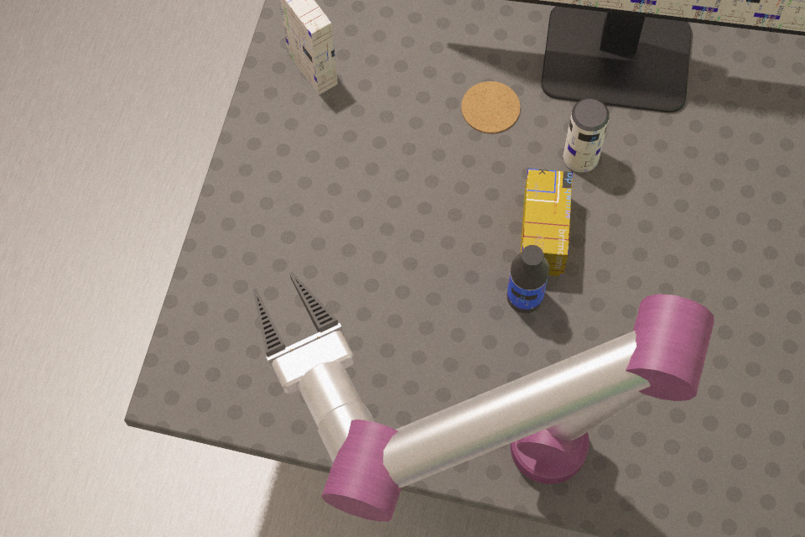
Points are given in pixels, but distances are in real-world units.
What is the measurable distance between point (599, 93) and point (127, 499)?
48.90 inches

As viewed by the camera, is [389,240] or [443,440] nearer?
[443,440]

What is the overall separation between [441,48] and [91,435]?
1120mm

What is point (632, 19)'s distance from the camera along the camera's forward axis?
2068 mm

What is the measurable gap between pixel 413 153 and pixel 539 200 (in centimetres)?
22.7

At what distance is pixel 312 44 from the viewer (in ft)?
6.600

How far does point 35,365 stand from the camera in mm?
2825

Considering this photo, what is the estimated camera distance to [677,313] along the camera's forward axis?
1453 mm

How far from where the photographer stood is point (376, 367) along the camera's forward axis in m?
1.961

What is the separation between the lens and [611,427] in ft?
6.305

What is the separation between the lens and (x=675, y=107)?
2112 millimetres

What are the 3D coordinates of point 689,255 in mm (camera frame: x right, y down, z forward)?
(415, -19, 2024)

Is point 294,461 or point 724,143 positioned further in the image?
point 724,143

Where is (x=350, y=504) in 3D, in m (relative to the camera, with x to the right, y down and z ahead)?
(-0.056, 0.254, 1.508)

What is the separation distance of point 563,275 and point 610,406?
43.1 cm

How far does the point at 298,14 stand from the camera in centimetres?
199.8
